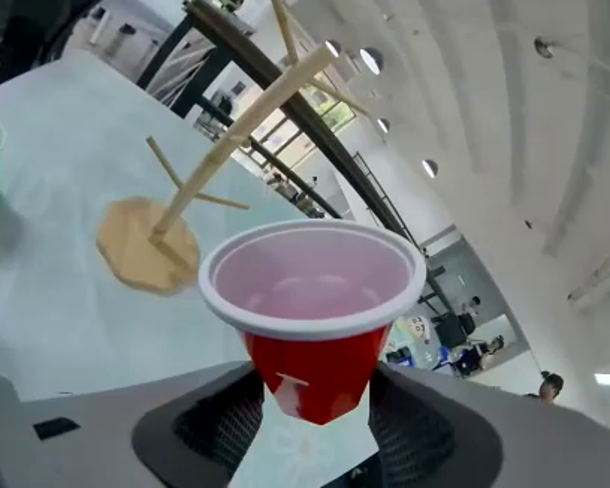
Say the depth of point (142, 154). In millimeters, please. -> About 385 mm from the camera.
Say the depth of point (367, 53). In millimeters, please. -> About 3154 mm from the camera.
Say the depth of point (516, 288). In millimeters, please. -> About 3806 mm from the camera.
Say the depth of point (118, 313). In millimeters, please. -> About 229 mm from the camera.
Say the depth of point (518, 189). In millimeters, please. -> About 3842 mm from the camera.
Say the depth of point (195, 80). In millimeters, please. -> About 608 mm from the camera.
